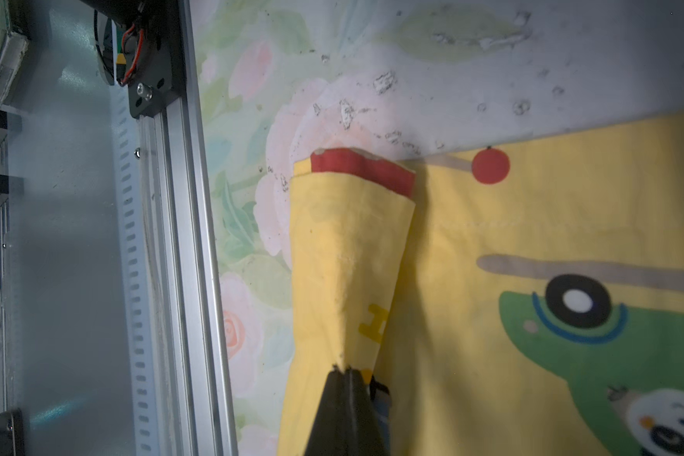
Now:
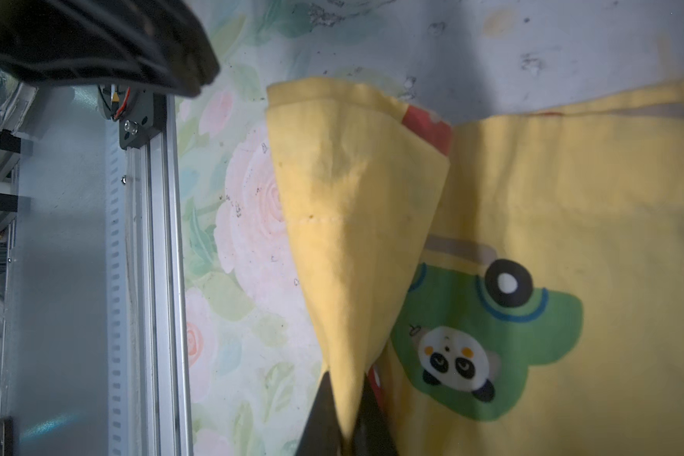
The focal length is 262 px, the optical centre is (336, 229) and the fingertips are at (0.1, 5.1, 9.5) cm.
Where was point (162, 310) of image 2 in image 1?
[191, 298]
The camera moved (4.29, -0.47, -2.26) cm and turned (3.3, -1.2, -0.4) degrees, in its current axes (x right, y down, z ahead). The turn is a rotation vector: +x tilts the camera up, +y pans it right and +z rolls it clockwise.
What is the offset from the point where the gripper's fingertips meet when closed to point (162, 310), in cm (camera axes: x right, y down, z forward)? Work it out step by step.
Same point in image 1: (191, 298)
Lens distortion: small
Without the rotation = (191, 298) rotated by (-3.3, 1.2, 0.4) degrees = (195, 313)
Parallax in x = 195 − 162 = 33 px
Pixels from centre = 195 − 336 = -141 px
Depth = (focal length × move right − pixels from centre × move ahead) / parallax = (262 × 4.29 − (-141) × (-2.26)) / 33 = (1123.98 − 318.66) / 33 = 805.32 / 33 = 24.4 cm
Right of the camera ≈ -16.3 cm
Down from the camera ≈ 7.0 cm
From the fingertips = (right, down, depth) − fingertips = (-16.3, 7.0, 24.4) − (0.1, 5.1, 9.5) = (-16.4, 1.9, 14.9) cm
Would the fingertips close on that exact spot? no
